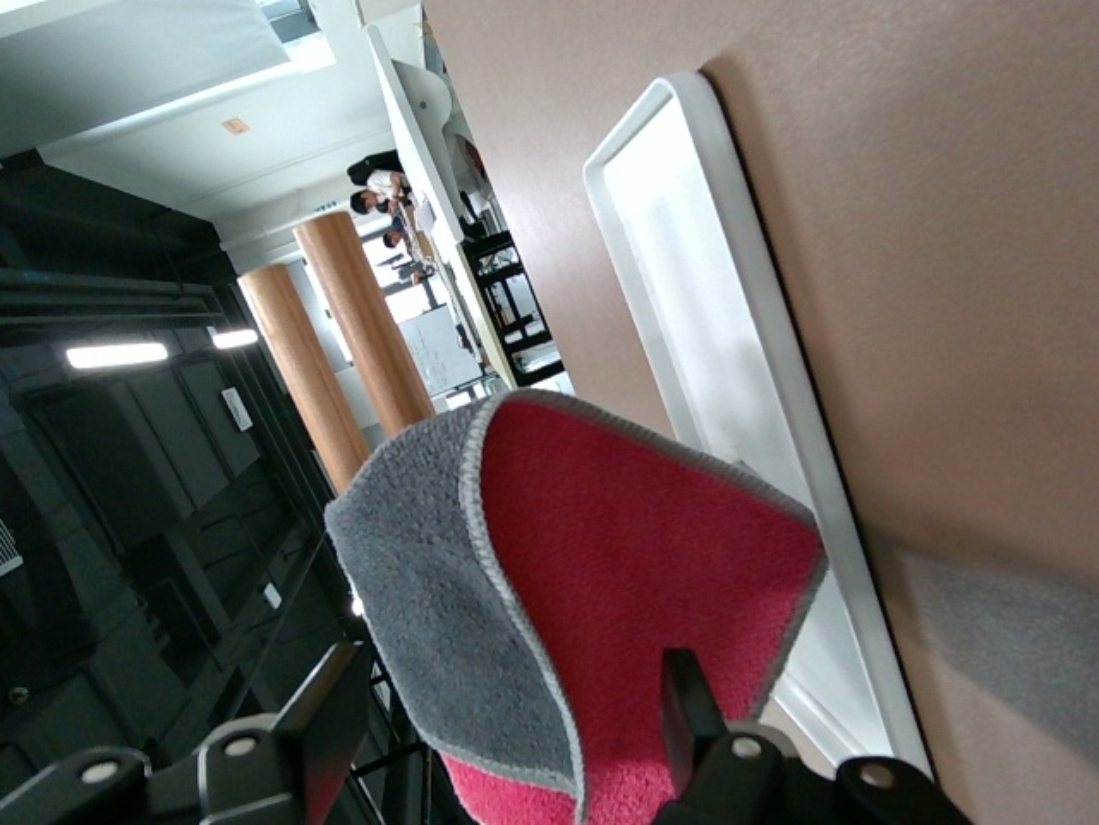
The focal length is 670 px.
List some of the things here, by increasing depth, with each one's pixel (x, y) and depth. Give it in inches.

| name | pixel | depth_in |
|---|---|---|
| wooden column | [289, 334] | 6.2 |
| wooden column | [330, 243] | 6.5 |
| white rectangular tray | [673, 208] | 7.7 |

